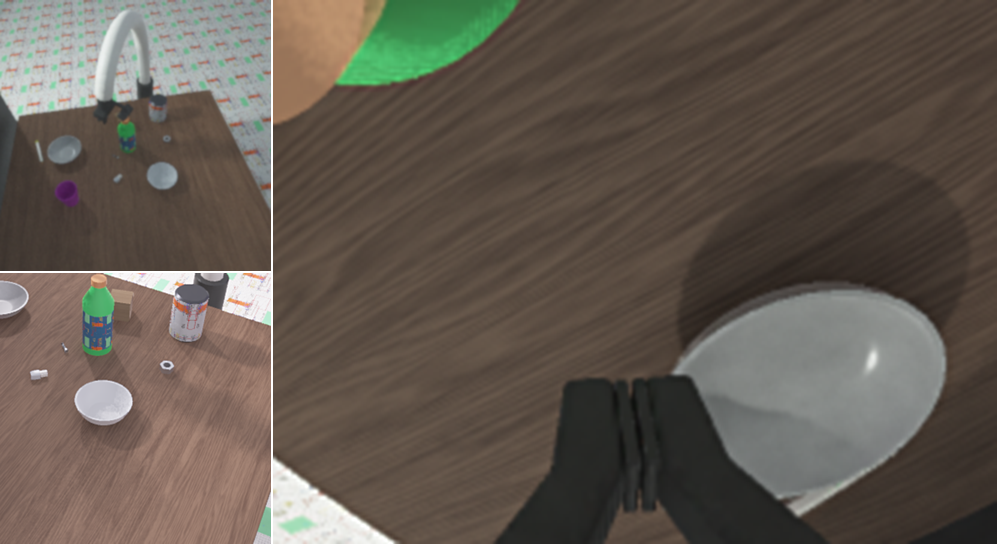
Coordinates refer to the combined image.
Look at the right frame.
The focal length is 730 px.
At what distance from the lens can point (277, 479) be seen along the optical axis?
4.628ft

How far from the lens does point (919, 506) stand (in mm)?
434

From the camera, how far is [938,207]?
0.29 m

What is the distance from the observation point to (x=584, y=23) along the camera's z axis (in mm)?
233

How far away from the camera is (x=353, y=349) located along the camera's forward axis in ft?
1.02

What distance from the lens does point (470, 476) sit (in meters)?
0.37

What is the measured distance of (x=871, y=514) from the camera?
17.02 inches

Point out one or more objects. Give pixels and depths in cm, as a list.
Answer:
- bowl (817, 381): 34.3 cm

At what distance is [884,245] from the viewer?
0.30 meters
